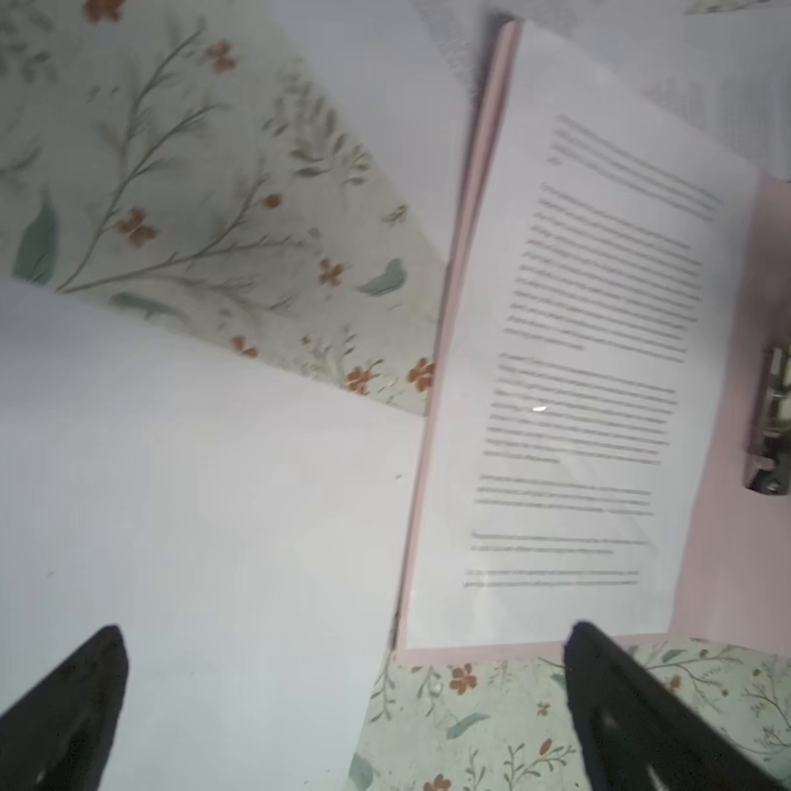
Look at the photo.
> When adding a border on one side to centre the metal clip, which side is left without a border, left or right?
left
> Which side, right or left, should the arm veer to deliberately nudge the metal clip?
right
